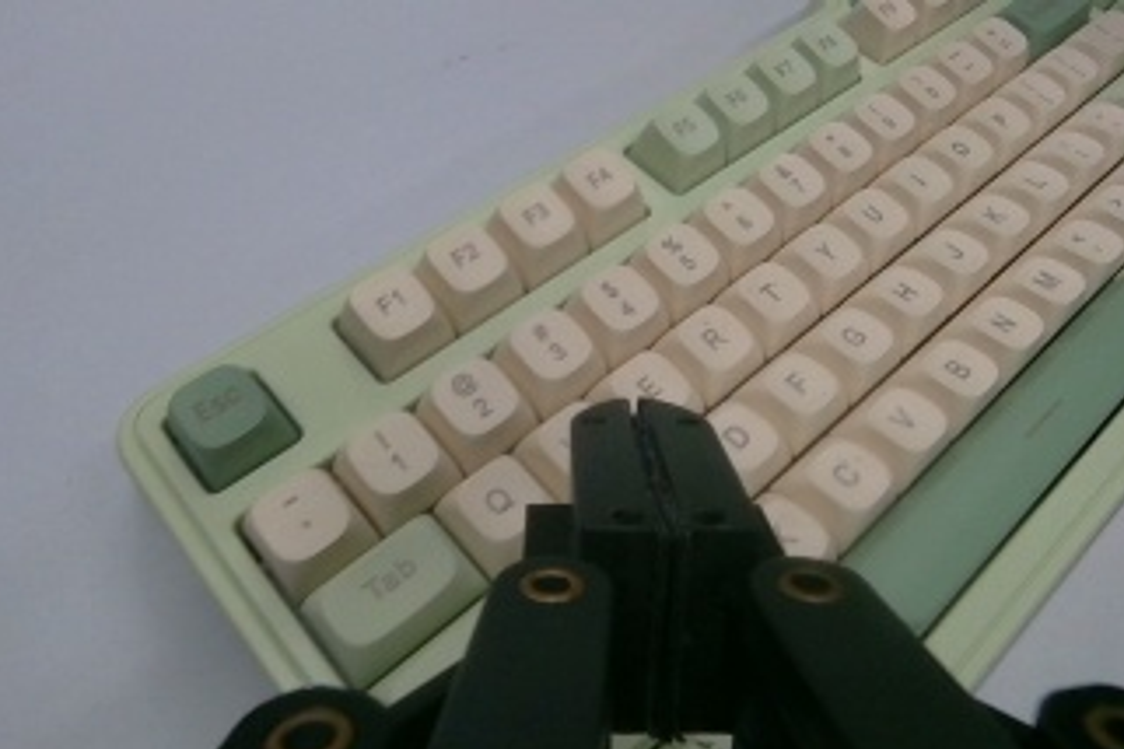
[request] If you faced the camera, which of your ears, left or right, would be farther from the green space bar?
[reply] right
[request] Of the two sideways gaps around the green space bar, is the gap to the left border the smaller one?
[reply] no
